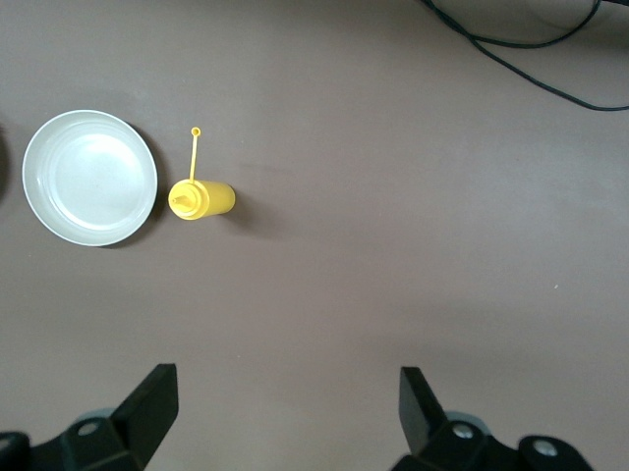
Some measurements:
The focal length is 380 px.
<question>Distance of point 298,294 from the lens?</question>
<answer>The range from the camera to point 298,294 is 594 mm.</answer>
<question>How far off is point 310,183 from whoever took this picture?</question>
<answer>The distance between the camera and point 310,183 comes out to 574 mm.</answer>
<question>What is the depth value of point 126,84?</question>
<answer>The range from the camera to point 126,84 is 562 mm.</answer>
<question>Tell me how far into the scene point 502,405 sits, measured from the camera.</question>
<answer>Along the camera's viewing axis, point 502,405 is 611 mm out.</answer>
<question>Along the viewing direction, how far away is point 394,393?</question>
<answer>Point 394,393 is at a depth of 610 mm.</answer>
